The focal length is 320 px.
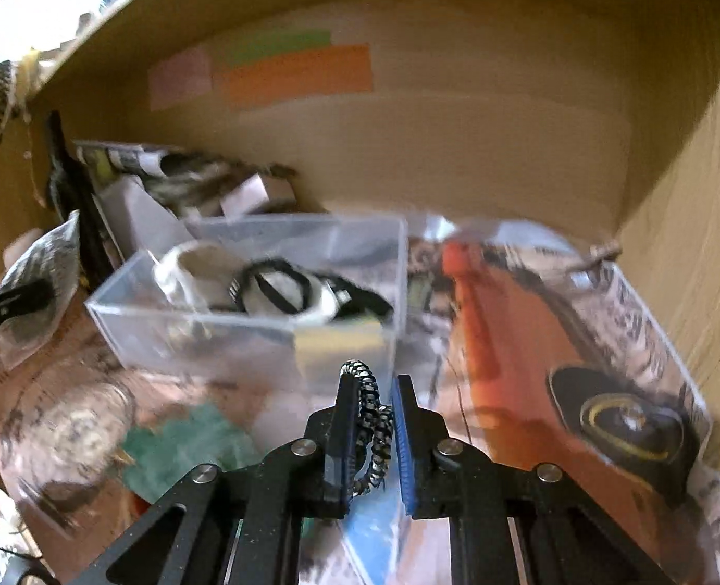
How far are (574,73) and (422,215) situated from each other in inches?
10.52

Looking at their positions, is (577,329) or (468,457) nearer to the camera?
(468,457)

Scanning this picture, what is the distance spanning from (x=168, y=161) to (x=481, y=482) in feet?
1.43

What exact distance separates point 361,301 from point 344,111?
0.25 metres

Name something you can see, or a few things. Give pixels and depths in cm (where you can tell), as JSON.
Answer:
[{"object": "orange car", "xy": [563, 359], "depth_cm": 22.9}, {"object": "clear plastic box", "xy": [256, 295]}, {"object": "single black-and-white speckled hair tie", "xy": [370, 421]}]

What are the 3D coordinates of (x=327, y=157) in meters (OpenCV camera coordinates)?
(-0.043, -0.173, 0.387)

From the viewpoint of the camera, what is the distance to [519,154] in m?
0.31

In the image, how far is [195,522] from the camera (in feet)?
0.16

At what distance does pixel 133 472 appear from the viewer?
0.12 meters

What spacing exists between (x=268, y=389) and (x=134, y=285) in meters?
0.17

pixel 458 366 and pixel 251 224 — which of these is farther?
pixel 251 224

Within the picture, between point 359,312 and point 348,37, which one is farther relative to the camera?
point 348,37

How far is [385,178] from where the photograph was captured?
1.254 feet

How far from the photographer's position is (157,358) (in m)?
0.23

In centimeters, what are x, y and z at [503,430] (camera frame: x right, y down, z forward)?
(9.4, 9.0, 18.3)

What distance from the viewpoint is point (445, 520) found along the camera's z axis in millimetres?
134

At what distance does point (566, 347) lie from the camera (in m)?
0.24

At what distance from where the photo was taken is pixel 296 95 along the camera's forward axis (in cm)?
34.8
